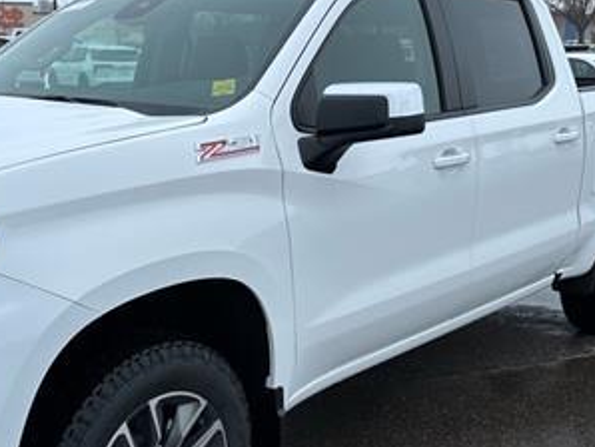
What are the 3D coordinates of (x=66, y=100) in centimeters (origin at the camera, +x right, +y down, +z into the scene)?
(-77, -41, 310)

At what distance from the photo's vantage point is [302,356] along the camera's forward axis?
305 centimetres

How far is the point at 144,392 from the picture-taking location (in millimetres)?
2472

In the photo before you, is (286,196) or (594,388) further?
(594,388)

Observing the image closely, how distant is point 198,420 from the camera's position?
8.95ft

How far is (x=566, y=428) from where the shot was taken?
4324mm

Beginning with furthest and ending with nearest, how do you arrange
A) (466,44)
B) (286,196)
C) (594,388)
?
1. (594,388)
2. (466,44)
3. (286,196)

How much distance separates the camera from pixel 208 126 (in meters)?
2.66

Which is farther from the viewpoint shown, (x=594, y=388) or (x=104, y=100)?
(x=594, y=388)

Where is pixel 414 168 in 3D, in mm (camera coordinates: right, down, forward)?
(417, -196, 3457)

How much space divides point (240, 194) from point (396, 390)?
2.29 metres

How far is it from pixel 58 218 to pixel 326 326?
120cm

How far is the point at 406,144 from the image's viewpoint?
3.42 meters

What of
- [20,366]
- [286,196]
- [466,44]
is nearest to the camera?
[20,366]

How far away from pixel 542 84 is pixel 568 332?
1.86 m

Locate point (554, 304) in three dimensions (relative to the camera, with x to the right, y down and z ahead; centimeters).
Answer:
(170, 55, 645)

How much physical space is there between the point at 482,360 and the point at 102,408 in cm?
326

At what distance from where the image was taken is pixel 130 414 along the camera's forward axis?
2452mm

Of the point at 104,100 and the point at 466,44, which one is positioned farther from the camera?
the point at 466,44

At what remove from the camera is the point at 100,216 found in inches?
90.7

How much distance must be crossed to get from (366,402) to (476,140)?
143cm

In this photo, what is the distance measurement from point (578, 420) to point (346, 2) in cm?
228

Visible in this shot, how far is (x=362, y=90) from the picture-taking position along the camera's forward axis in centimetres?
282
